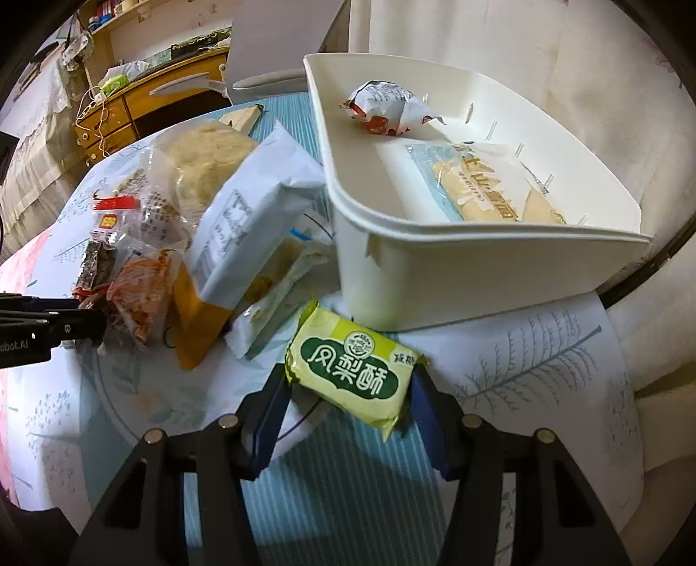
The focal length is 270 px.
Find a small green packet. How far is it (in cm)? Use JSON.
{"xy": [349, 364], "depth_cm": 11.3}
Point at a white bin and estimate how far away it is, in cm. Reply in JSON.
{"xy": [414, 268], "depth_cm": 7.7}
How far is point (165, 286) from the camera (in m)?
0.116
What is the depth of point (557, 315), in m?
0.151
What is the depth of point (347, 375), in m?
0.111
